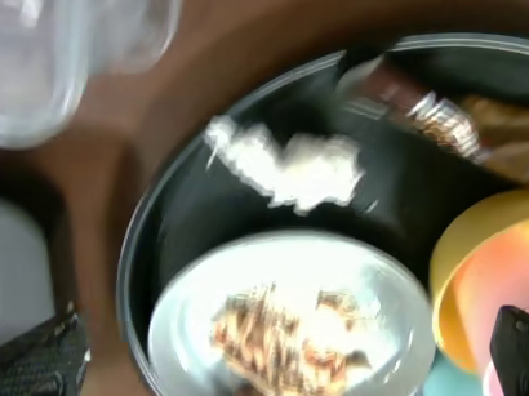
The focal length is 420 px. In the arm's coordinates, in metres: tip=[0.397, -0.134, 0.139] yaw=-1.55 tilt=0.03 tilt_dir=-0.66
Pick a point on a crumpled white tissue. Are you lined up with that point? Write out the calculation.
Crumpled white tissue: at (293, 170)
Spot straight below the gripper: (288, 140)
Gap right in the image ~ 0.002 m
Gap up in the image ~ -0.009 m
Image right, in the arm's axes = (cos(yaw), sin(yaw)) = (cos(-1.55), sin(-1.55)) = (0.021, -1.000)
Image up, in the arm's axes = (-sin(yaw), cos(yaw)) = (1.000, 0.021)
Move = gap right * image right + gap up * image up = 0.002 * (0.021, -1.000) + (-0.009) * (1.000, 0.021) = (-0.009, -0.002) m
Goal = tip + move = (0.397, -0.134) + (-0.009, -0.002) = (0.388, -0.136) m
Distance to move = sqrt((-0.009)**2 + (-0.002)**2) = 0.009 m
Lined up (within 0.02 m)? 0.009 < 0.02, so yes
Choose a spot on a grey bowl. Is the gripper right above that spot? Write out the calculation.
Grey bowl: at (293, 329)
Spot straight below the gripper: (288, 140)
Gap right in the image ~ 0.004 m
Gap up in the image ~ -0.131 m
Image right, in the arm's axes = (cos(yaw), sin(yaw)) = (cos(-1.55), sin(-1.55)) = (0.021, -1.000)
Image up, in the arm's axes = (-sin(yaw), cos(yaw)) = (1.000, 0.021)
Move = gap right * image right + gap up * image up = 0.004 * (0.021, -1.000) + (-0.131) * (1.000, 0.021) = (-0.131, -0.007) m
Goal = tip + move = (0.397, -0.134) + (-0.131, -0.007) = (0.266, -0.141) m
Distance to move = sqrt((-0.131)**2 + (-0.007)**2) = 0.131 m
Lined up (within 0.02 m)? 0.131 >= 0.02, so no
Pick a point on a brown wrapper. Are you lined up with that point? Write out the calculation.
Brown wrapper: at (527, 137)
Spot straight below the gripper: (288, 140)
Gap right in the image ~ 0.119 m
Gap up in the image ~ 0.006 m
Image right, in the arm's axes = (cos(yaw), sin(yaw)) = (cos(-1.55), sin(-1.55)) = (0.021, -1.000)
Image up, in the arm's axes = (-sin(yaw), cos(yaw)) = (1.000, 0.021)
Move = gap right * image right + gap up * image up = 0.119 * (0.021, -1.000) + 0.006 * (1.000, 0.021) = (0.008, -0.119) m
Goal = tip + move = (0.397, -0.134) + (0.008, -0.119) = (0.405, -0.253) m
Distance to move = sqrt(0.008**2 + (-0.119)**2) = 0.119 m
Lined up (within 0.02 m)? 0.119 >= 0.02, so no
